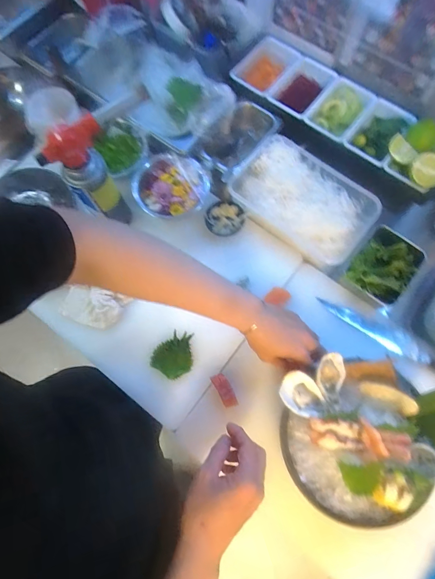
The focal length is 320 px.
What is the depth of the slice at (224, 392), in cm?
54.1
